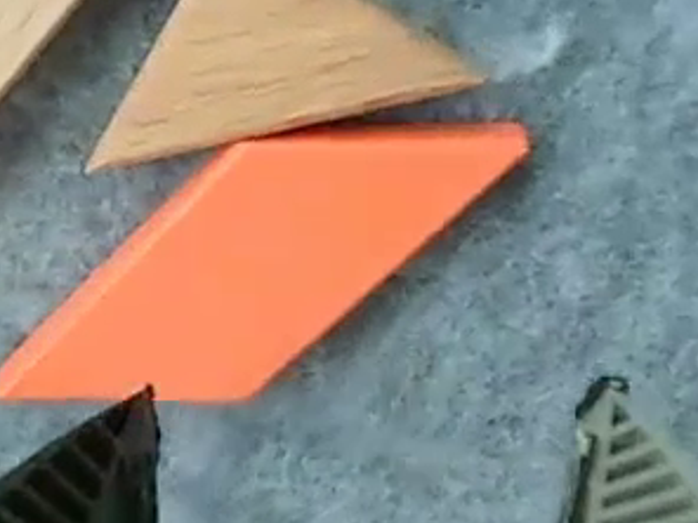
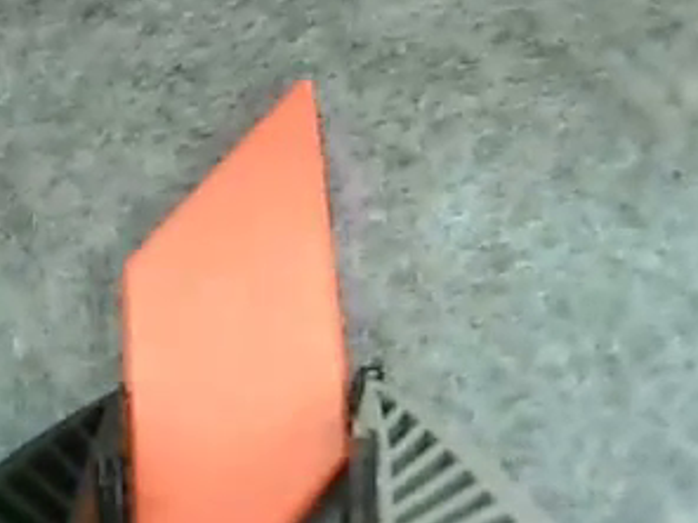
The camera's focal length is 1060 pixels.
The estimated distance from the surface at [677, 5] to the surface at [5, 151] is 85 mm.
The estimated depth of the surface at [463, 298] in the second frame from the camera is 124 mm.
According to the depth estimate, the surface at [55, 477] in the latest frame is 107 mm from the camera.
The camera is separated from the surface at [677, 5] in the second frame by 136 mm.
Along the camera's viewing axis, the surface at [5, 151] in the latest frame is 131 mm out.
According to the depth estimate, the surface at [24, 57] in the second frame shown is 136 mm from the camera.
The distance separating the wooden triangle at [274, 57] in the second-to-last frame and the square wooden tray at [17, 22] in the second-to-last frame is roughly 30 mm.
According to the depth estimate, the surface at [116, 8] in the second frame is 138 mm from the camera.
